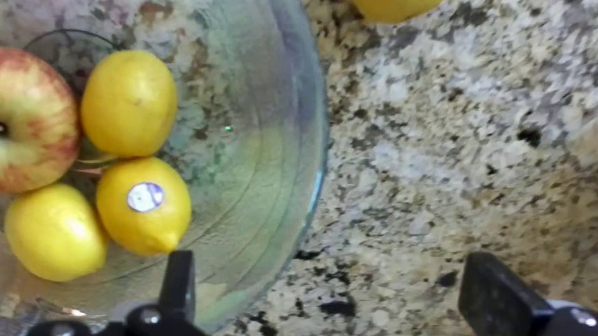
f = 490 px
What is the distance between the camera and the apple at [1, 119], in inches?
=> 10.3 in
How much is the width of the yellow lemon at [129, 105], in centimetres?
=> 5.4 cm
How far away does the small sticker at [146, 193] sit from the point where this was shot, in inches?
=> 11.5 in
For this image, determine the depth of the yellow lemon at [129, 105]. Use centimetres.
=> 27.2 cm
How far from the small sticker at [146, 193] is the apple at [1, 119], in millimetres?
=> 86 mm
